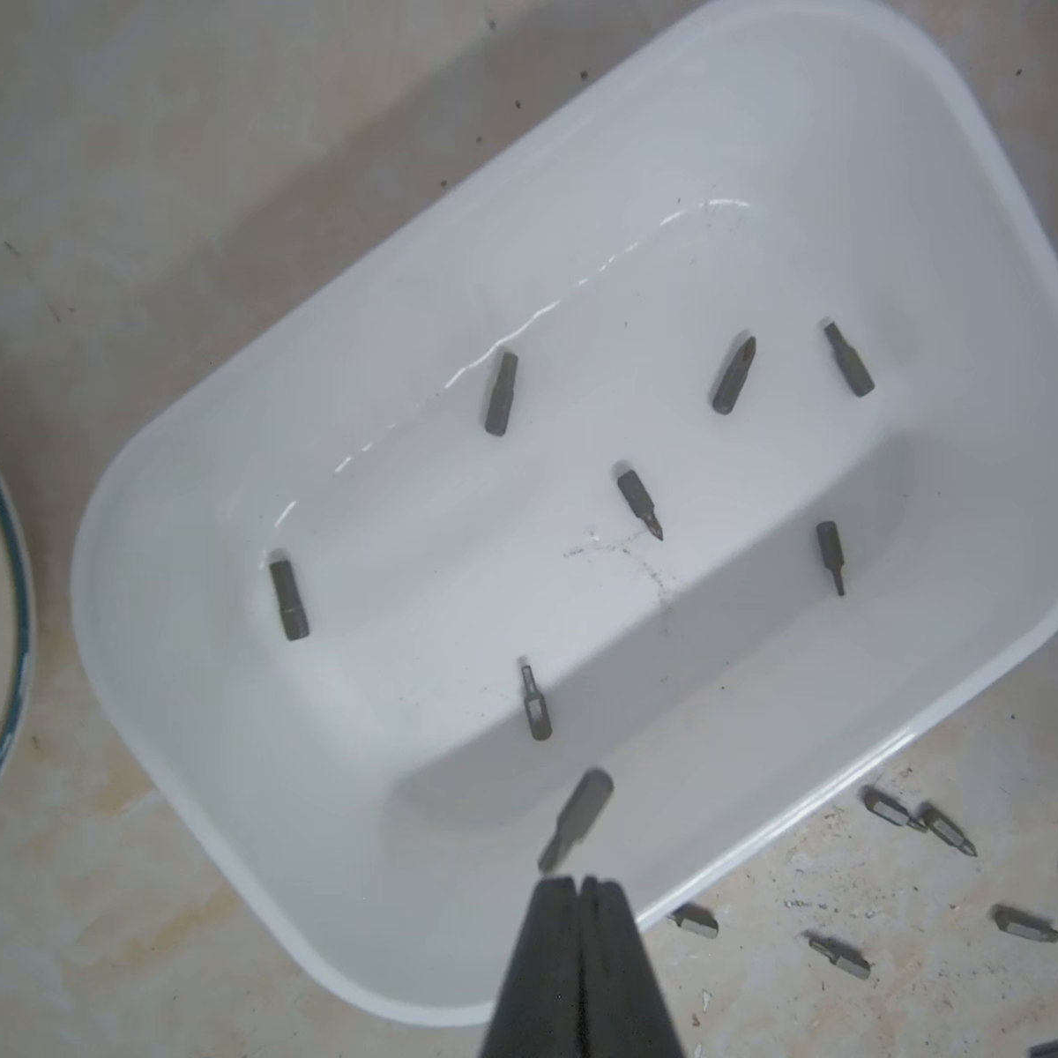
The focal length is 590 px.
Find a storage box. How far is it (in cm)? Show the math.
Pixel: (993, 302)
Edges: (190, 826), (1030, 209)
Size in pixels = √((1030 - 190)² + (826 - 209)²) = 1042 px
Actual size ≈ 23.7 cm
Distance = focal length · actual size / size in pixels = 590 · 23.7 / 1042 = 13.4 cm
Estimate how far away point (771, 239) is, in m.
0.193
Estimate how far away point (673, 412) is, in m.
0.198
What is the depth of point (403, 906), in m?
0.178
